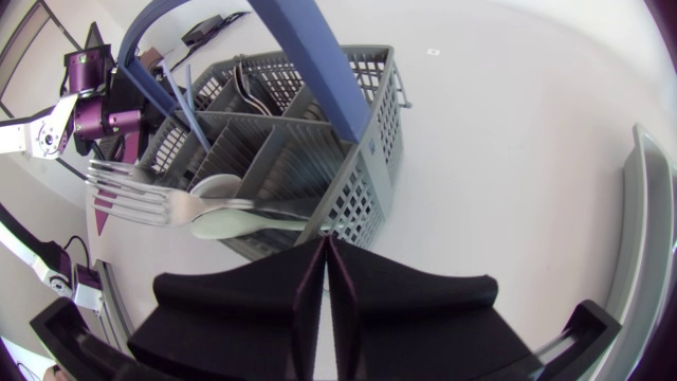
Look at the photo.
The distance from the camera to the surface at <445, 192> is 20.0 cm.
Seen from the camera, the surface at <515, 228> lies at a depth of 15.9 cm.
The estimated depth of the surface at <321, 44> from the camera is 8.3 cm.
